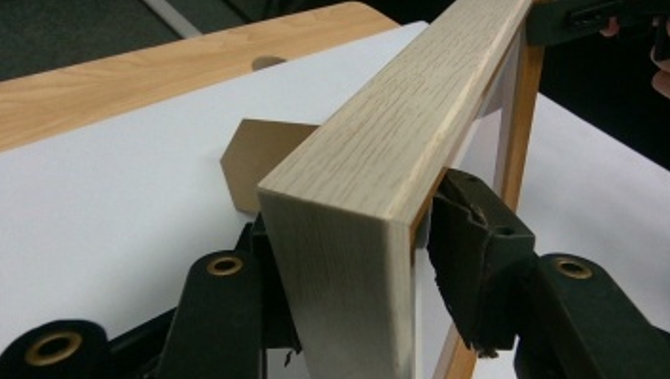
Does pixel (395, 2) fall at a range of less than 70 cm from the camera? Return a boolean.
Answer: false
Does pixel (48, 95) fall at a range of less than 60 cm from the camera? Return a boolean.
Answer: true
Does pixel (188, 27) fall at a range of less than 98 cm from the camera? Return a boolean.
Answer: false
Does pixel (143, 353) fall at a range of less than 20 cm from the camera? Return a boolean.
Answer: true
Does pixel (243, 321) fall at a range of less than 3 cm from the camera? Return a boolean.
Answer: false
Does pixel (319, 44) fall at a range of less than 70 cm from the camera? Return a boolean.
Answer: true
